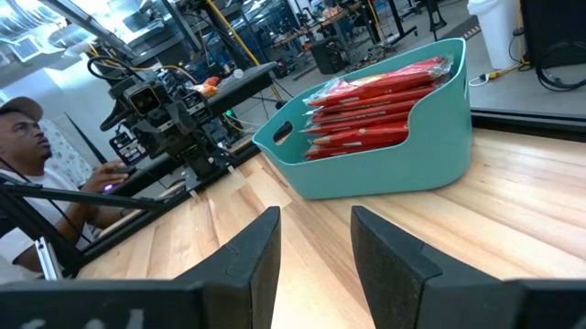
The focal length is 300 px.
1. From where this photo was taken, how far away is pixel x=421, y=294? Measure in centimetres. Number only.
6
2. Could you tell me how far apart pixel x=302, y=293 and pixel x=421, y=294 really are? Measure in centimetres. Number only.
27
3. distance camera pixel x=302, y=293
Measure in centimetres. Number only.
31
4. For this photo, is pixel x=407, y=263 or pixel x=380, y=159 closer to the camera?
pixel x=407, y=263
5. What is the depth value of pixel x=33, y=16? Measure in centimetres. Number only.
409
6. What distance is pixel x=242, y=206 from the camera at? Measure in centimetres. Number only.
54
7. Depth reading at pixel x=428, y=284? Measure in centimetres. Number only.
6
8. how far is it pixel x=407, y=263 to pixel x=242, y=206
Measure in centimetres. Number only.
50
